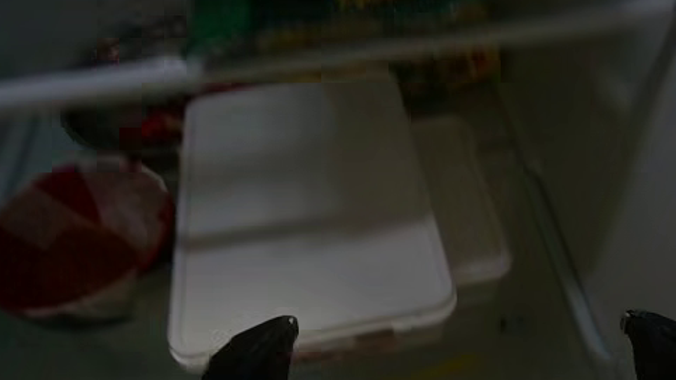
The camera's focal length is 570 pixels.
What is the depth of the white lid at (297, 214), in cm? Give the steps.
Physical size ~ 13.4 cm
Opposite edges: (178, 236), (427, 192)
Apparent size = sqrt((427 - 178)**2 + (236 - 192)**2) = 253 px
Distance = focal length * physical size / apparent size = 570 * 13.4 / 253 = 30.2 cm
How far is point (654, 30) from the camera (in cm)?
22.8
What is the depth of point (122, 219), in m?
0.39
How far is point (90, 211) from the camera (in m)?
0.39
